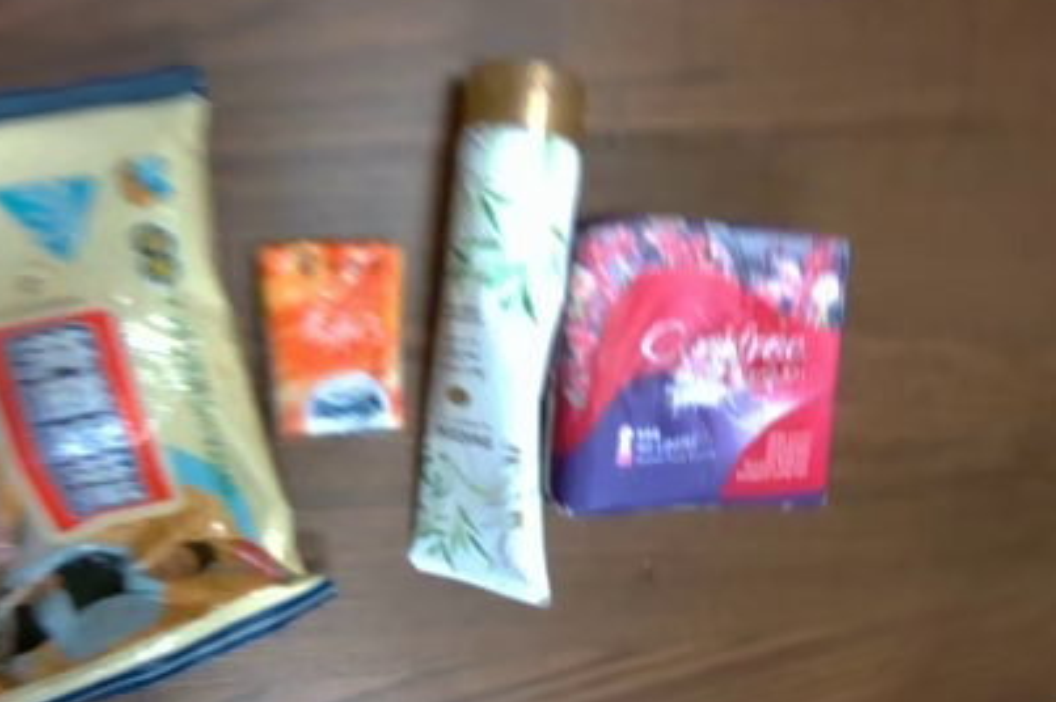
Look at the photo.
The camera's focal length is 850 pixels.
width of the orange packet	4.8 cm
the orange packet depth from viewpoint	32.3 cm
the snack bag at (1,213) observed depth	27.7 cm
the orange packet long side	7.4 cm
